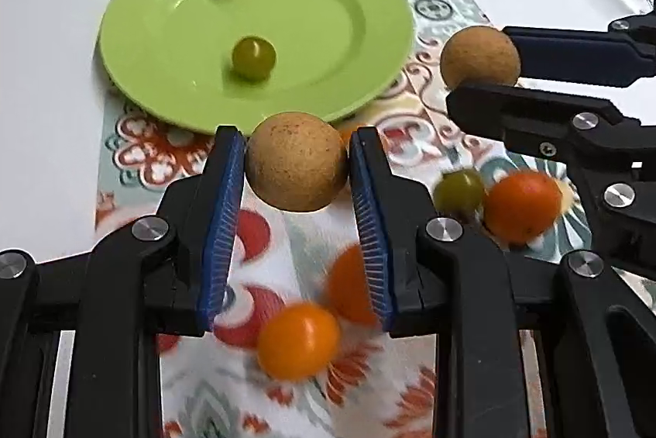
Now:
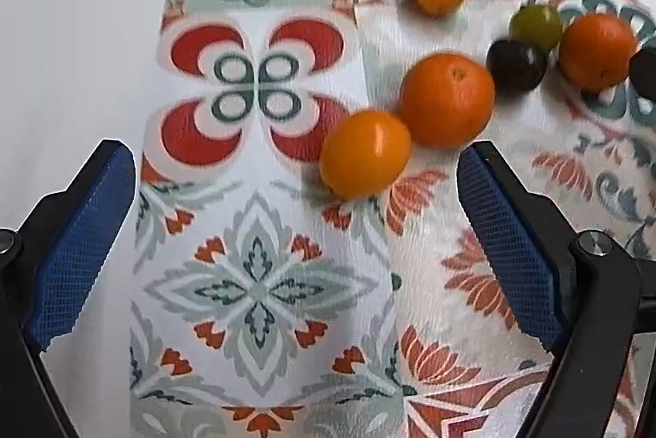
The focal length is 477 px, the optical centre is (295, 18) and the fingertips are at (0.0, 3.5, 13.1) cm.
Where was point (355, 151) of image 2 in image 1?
[288, 345]
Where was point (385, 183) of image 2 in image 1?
[319, 367]
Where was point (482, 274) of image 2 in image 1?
[423, 428]
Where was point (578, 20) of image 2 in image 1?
[501, 181]
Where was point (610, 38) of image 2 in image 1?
[533, 195]
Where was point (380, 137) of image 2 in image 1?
[310, 329]
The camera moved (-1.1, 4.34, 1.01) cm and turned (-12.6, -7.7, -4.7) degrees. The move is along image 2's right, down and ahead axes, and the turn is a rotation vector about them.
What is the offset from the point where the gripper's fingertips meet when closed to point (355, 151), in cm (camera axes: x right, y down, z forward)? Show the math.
Match in image 1: (288, 345)
Lens distortion: too large to triangulate
Estimated depth: about 16.8 cm
Right of the camera = (x - centre x) * depth / focal length = (355 - 295) * 16.8 / 477 = 2.1 cm
Down from the camera = (y - centre y) * depth / focal length = (151 - 18) * 16.8 / 477 = 4.7 cm
Offset = (right, down, depth) - fingertips = (2.1, 4.7, 16.8) - (0.0, 3.5, 13.1) = (2.1, 1.2, 3.7) cm
Between the fingers? no
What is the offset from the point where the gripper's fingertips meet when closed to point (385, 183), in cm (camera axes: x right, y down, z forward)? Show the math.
Match in image 1: (319, 367)
Lens distortion: too large to triangulate
Estimated depth: about 16.7 cm
Right of the camera: about 3.3 cm
Down from the camera: about 6.1 cm
Offset = (right, down, depth) - fingertips = (3.3, 6.1, 16.7) - (0.0, 3.5, 13.1) = (3.3, 2.6, 3.6) cm
Between the fingers? no
